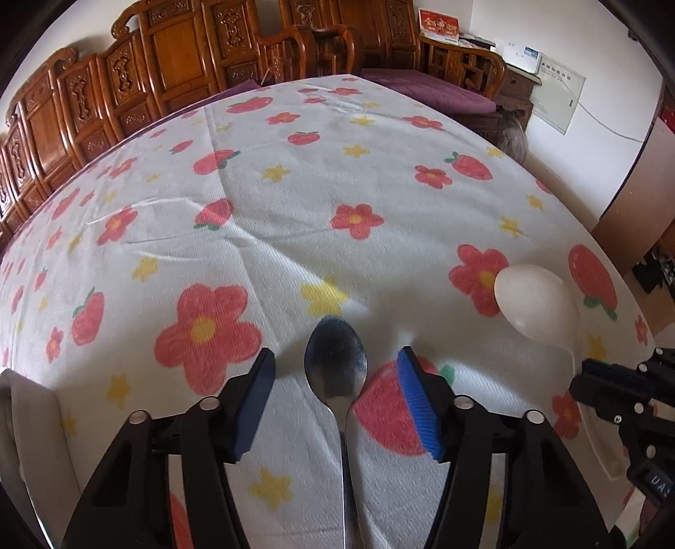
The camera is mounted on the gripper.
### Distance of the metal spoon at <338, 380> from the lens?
116 mm

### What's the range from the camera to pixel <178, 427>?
64 mm

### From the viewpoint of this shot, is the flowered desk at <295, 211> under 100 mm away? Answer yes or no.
No

